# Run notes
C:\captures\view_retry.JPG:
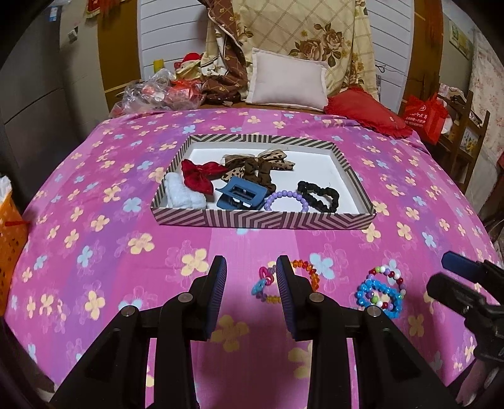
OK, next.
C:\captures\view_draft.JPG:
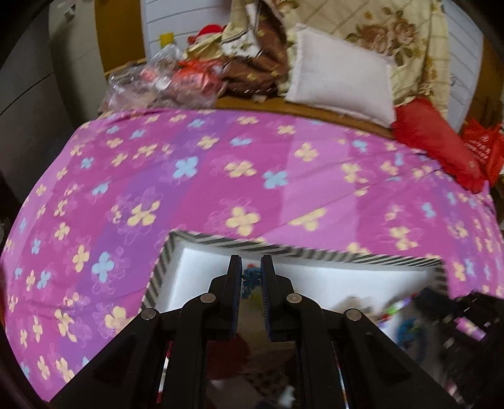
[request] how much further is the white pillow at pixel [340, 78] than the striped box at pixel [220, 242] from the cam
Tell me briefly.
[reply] My estimate is 30.2 centimetres.
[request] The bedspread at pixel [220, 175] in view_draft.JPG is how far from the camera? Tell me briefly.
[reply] Somewhere near 27.7 centimetres.
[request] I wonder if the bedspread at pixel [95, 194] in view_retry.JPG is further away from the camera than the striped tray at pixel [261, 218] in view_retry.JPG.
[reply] Yes
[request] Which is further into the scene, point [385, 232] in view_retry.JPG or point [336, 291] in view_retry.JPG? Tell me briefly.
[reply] That would be point [385, 232] in view_retry.JPG.
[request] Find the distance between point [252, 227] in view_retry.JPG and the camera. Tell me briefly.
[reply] Point [252, 227] in view_retry.JPG sits about 26.6 centimetres away.
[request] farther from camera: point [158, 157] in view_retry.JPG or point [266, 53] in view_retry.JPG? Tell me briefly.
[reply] Point [266, 53] in view_retry.JPG sits farther back.
